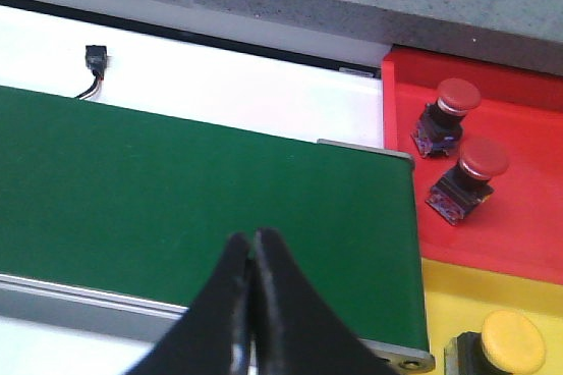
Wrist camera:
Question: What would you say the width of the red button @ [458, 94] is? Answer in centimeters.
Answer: 3.6 cm wide.

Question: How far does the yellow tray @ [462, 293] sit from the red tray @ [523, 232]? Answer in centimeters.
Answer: approx 9.4 cm

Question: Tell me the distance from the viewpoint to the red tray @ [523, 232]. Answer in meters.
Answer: It's 0.437 m away.

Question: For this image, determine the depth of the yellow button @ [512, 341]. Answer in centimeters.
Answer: I'd say 29.8 cm.

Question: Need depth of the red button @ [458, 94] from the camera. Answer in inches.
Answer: The red button @ [458, 94] sits about 17.1 in away.

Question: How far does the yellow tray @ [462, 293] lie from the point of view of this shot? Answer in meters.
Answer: I'd say 0.390 m.

